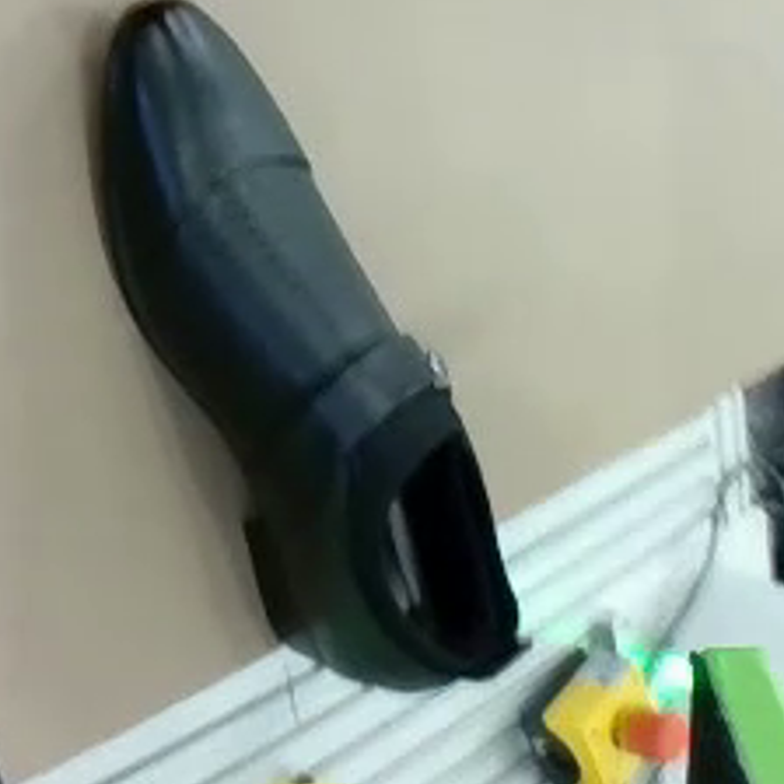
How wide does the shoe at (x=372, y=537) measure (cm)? 7 cm
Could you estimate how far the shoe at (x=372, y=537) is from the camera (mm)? 433 mm
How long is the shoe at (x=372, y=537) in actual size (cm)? 27 cm
